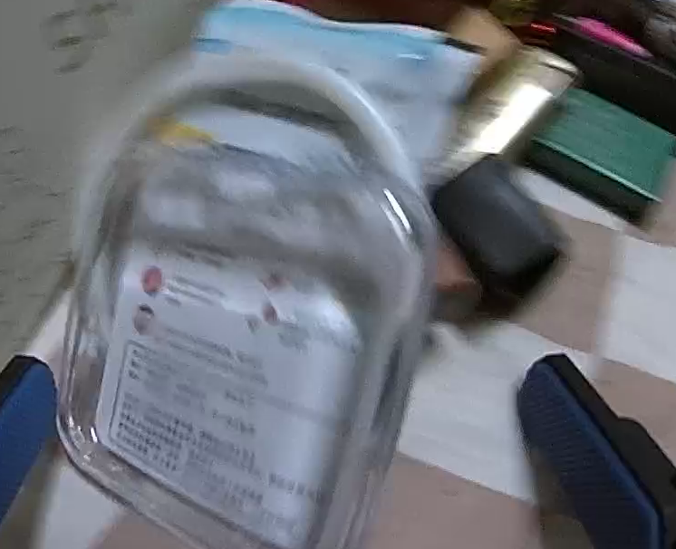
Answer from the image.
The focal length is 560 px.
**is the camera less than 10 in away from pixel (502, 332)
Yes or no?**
yes

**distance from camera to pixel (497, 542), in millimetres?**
103 mm

